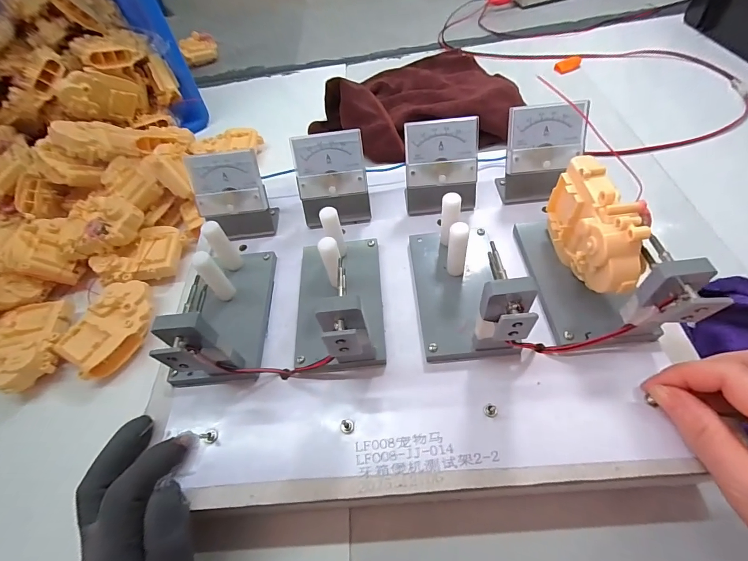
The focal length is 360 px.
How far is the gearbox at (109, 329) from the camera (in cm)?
36.4
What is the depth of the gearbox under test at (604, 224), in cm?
25.7
